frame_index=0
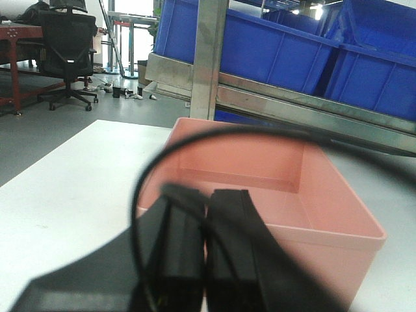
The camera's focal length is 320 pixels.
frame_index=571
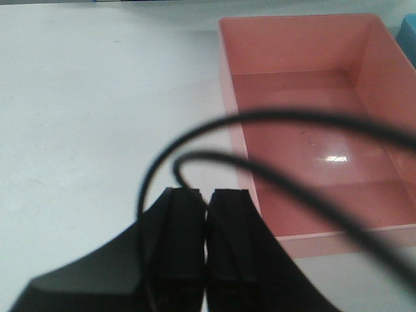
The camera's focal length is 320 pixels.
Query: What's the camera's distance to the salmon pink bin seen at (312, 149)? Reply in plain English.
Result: 0.457 m, roughly.
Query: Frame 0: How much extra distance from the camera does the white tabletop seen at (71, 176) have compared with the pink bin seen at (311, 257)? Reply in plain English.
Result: 0.234 m behind.
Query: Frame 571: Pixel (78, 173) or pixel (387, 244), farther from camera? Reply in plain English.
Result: Pixel (78, 173) is deeper.
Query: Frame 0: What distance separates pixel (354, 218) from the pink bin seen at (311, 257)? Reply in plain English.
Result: Approximately 0.079 m.
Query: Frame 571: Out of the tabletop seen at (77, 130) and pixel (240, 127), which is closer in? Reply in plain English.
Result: That would be pixel (240, 127).
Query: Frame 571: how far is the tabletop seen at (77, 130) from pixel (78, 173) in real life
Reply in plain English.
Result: ~0.071 m
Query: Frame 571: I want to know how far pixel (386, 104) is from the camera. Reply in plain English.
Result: Pixel (386, 104) sits about 0.447 m away.
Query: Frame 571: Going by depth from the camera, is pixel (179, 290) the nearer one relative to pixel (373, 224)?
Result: yes
